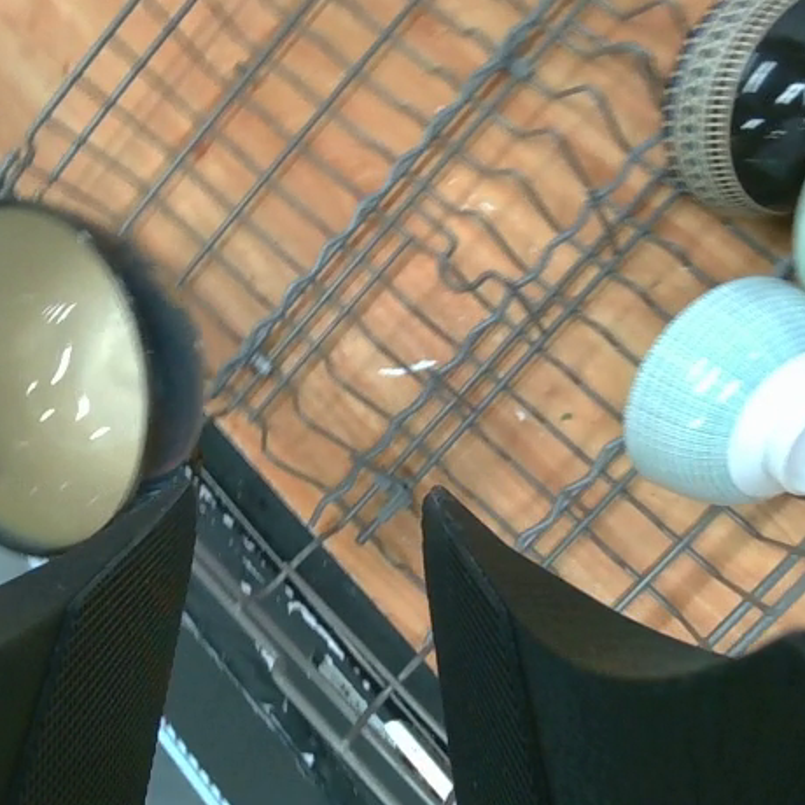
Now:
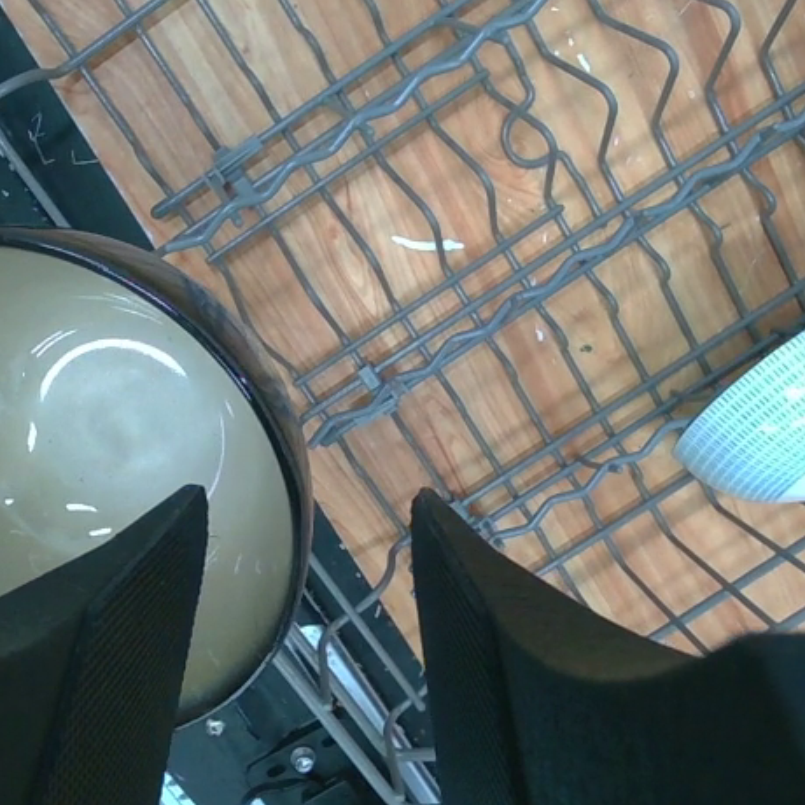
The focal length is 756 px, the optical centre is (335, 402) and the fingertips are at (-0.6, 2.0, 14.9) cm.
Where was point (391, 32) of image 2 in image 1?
[341, 233]
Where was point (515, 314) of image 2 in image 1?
[488, 401]
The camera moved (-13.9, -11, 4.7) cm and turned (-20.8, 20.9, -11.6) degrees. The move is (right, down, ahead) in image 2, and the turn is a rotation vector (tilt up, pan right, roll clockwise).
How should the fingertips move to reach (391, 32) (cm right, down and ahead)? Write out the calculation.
Match in image 1: (341, 233)
Lens distortion: small
With the camera's turn undone = (341, 233) rotated by (20.8, -20.9, 11.6) degrees = (104, -147)
Shift in x = 104 - 391 = -287 px
Pixels from centre = 104 - 335 = -231 px
Depth = (focal length × move right - pixels from centre × move ahead) / shift = (756 × (-13.9) - (-231) × 4.7) / (-287) = (-10508.4 - (-1085.7)) / (-287) = -9422.7 / (-287) = 32.8 cm
Right of the camera ≈ 2.4 cm
Down from the camera ≈ -16.2 cm
Offset = (right, down, depth) - fingertips = (2.4, -16.2, 32.8) - (-0.6, 2.0, 14.9) = (3.0, -18.2, 17.9) cm
Would closing now pinch that exact spot? no
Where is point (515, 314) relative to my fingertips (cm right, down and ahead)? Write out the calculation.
Match in image 1: (488, 401)
Lens distortion: small
With the camera's turn undone = (488, 401) rotated by (20.8, -20.9, 11.6) degrees = (235, 118)
Shift in x = 235 - 515 = -280 px
Pixels from centre = 235 - 335 = -100 px
Depth = (focal length × move right - pixels from centre × move ahead) / shift = (756 × (-13.9) - (-100) × 4.7) / (-280) = (-10508.4 - (-470)) / (-280) = -10038.4 / (-280) = 35.9 cm
Right of the camera = (x - centre x) × depth / focal length = (515 - 335) × 35.9 / 756 = 8.5 cm
Down from the camera = (y - centre y) × depth / focal length = (314 - 402) × 35.9 / 756 = -4.2 cm
Offset = (right, down, depth) - fingertips = (8.5, -4.2, 35.9) - (-0.6, 2.0, 14.9) = (9.1, -6.2, 21.0) cm
Would closing now pinch that exact spot? no
